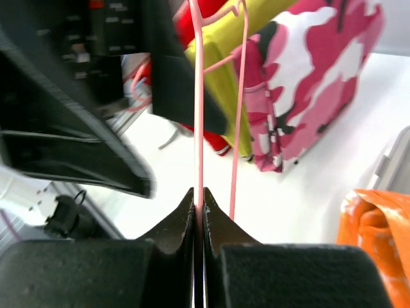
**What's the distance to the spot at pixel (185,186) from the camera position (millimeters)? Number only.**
610

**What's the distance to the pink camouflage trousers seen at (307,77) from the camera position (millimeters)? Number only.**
353

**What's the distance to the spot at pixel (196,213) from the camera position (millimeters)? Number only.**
104

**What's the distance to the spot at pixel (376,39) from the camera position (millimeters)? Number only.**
413

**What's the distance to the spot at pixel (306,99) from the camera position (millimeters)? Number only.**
375

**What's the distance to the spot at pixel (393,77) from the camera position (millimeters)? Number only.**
545

